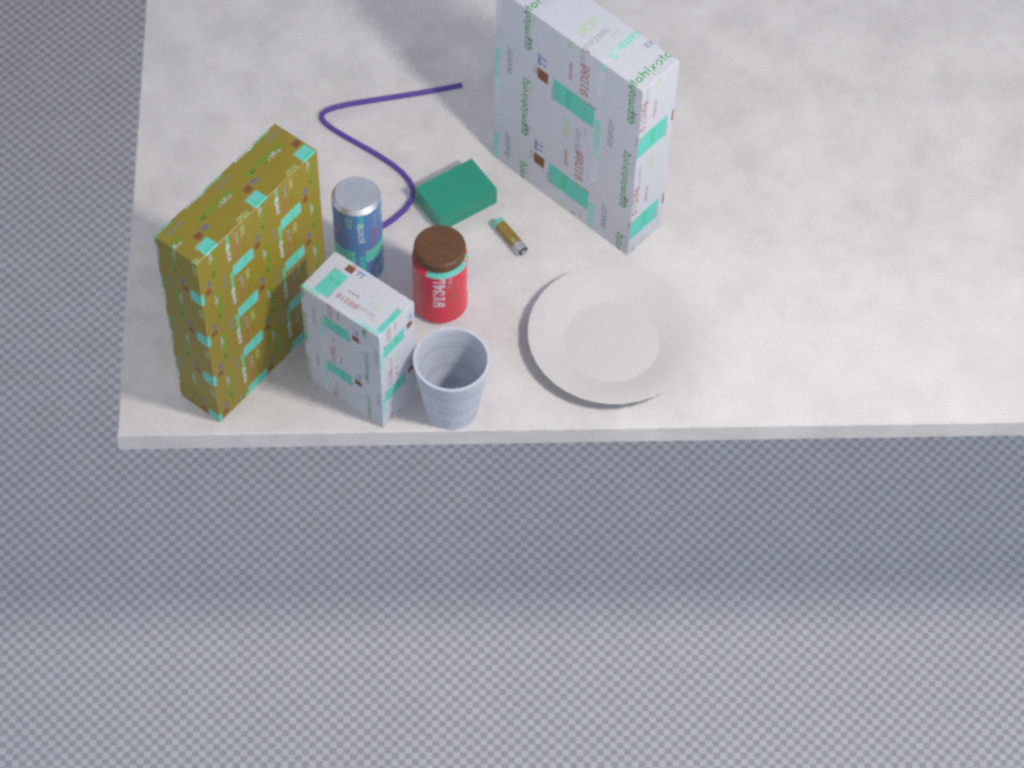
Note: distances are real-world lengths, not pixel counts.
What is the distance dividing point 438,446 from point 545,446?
0.155m

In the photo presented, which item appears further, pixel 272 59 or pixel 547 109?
pixel 272 59

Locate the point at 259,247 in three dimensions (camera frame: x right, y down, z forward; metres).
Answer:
(-0.254, -0.137, 2.498)

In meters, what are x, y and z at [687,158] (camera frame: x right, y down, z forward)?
(0.201, -0.259, 2.853)

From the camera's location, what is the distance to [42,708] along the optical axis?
11.068 ft

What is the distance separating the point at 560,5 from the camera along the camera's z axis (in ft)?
8.519

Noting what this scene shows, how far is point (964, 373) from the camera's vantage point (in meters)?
2.699

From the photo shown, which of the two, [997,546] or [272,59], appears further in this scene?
[997,546]

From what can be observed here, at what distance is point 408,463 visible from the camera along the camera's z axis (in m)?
3.595

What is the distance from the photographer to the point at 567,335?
271.2 cm

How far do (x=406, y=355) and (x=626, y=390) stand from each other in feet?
0.810

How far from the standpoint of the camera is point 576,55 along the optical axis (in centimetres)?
258.3

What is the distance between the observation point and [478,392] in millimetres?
2594

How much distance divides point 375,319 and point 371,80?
0.488m

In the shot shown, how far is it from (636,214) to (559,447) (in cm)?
93.6

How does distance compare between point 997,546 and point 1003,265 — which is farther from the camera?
point 997,546

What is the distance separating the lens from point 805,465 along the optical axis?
3605 mm

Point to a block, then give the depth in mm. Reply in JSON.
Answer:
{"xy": [456, 194], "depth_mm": 2785}

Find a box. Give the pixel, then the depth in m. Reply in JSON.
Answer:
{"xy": [359, 338], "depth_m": 2.533}
